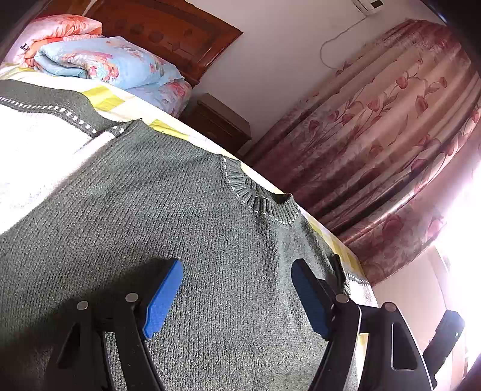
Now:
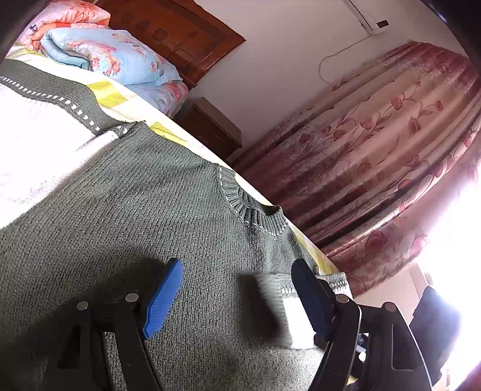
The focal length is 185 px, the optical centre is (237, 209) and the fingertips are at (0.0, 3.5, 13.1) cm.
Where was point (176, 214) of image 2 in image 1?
[178, 207]
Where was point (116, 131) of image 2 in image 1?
[112, 131]
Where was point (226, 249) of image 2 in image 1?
[234, 240]
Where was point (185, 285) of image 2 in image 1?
[188, 280]
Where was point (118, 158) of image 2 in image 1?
[115, 157]
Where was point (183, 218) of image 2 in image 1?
[185, 211]
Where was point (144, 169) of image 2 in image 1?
[143, 165]
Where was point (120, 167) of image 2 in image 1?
[118, 165]
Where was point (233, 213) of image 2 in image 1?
[241, 203]
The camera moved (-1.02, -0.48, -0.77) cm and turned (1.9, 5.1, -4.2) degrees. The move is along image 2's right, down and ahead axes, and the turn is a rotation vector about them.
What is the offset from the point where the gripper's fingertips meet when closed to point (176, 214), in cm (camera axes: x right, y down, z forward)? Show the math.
Same point in image 1: (178, 207)
Lens distortion: small
Corrected for the turn = (178, 207) rotated by (-1.9, -5.1, 4.2) degrees = (159, 208)
Disparity in x = 159 - 176 = -17 px
Pixels from centre = 159 - 237 = -78 px
Depth = (focal length · move right - pixels from centre · move ahead) / disparity = (185 · (-1.02) - (-78) · (-0.77)) / (-17) = (-188.7 - 60.06) / (-17) = -248.76 / (-17) = 14.6 cm
Right of the camera ≈ -5.0 cm
Down from the camera ≈ 0.4 cm
Offset = (right, down, depth) - fingertips = (-5.0, 0.4, 14.6) - (0.0, 3.5, 13.1) = (-5.0, -3.1, 1.5) cm
Between the fingers? no
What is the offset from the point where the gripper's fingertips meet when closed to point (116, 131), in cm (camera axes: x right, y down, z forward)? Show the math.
Same point in image 1: (112, 131)
Lens distortion: too large to triangulate
Depth by eye ≈ 12.4 cm
Right of the camera ≈ -10.3 cm
Down from the camera ≈ -6.7 cm
Offset = (right, down, depth) - fingertips = (-10.3, -6.7, 12.4) - (0.0, 3.5, 13.1) = (-10.3, -10.2, -0.7) cm
Between the fingers? no
